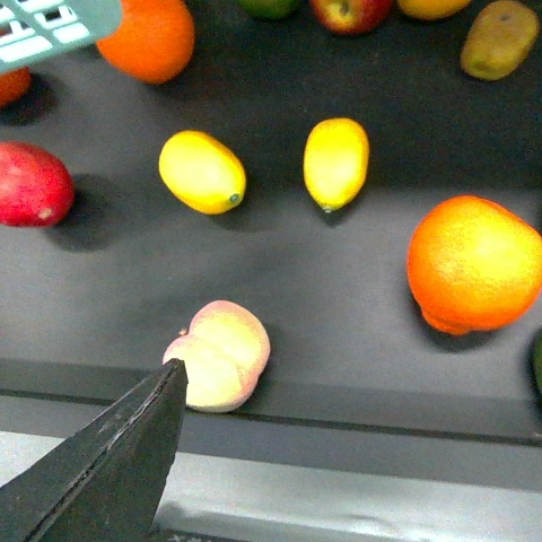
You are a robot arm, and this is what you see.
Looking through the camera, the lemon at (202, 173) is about 0.369 m away.
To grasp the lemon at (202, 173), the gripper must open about 0.079 m.
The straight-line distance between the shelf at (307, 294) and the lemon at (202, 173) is 0.132 m.
